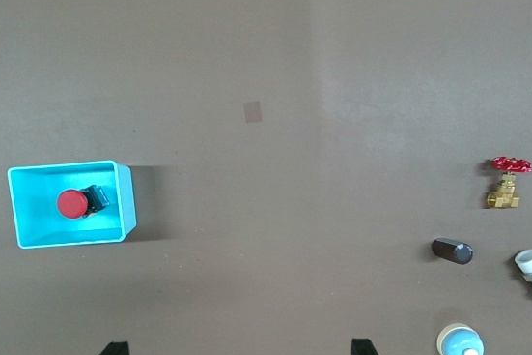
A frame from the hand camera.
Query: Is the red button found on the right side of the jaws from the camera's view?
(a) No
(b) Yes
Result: a
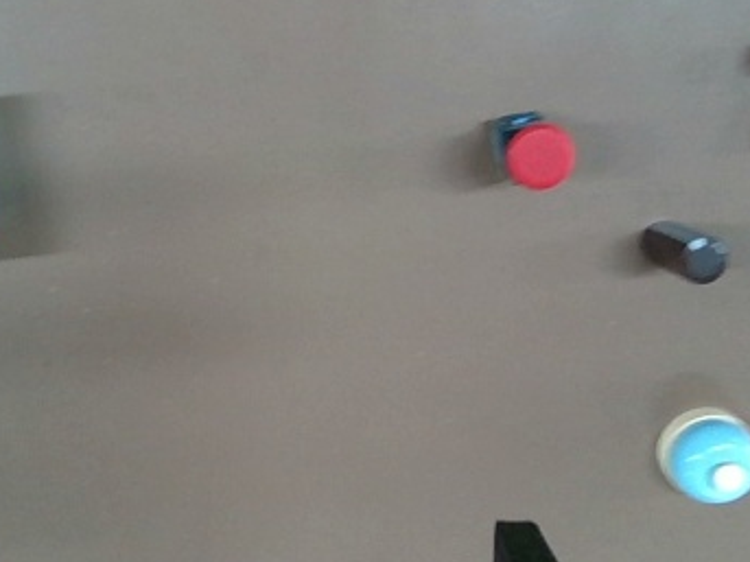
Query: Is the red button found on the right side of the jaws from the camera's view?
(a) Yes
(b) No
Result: a
